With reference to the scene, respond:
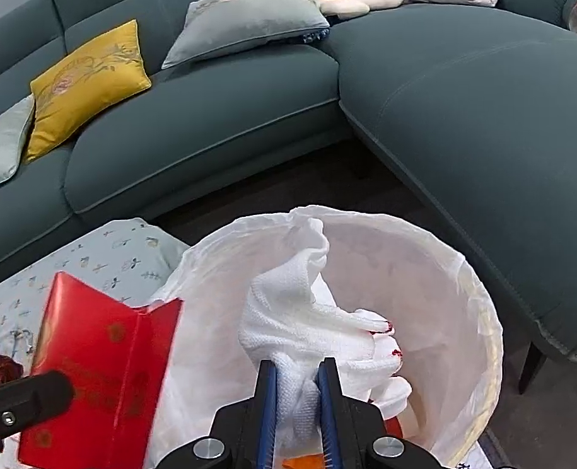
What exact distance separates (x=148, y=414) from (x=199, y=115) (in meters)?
0.77

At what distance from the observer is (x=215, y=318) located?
33.1 cm

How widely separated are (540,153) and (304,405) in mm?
468

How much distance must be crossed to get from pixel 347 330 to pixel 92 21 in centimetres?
145.2

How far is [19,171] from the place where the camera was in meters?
0.88

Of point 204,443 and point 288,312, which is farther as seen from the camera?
point 288,312

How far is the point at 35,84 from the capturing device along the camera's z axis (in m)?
1.06

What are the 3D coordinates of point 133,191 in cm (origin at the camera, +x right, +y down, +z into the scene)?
(-35.0, -10.2, 83.7)

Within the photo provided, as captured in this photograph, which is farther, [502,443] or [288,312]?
[502,443]

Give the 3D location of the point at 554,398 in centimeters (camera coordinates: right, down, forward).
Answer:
(48.7, 28.5, 54.7)

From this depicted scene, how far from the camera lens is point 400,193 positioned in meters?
1.04

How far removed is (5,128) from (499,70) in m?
1.28

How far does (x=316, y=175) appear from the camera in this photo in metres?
1.17

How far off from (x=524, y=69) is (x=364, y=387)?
683mm

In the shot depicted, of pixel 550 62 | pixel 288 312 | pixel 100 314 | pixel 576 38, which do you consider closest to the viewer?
pixel 288 312

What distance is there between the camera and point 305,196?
3.656 feet

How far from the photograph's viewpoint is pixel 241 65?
0.88 metres

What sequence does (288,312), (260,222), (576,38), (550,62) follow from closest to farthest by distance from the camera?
(288,312)
(260,222)
(550,62)
(576,38)

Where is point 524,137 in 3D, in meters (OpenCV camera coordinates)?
(0.313, -0.138, 0.446)

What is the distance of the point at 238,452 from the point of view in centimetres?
7.5

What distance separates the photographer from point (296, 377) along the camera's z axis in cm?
11.5

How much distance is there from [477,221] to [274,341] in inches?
16.85
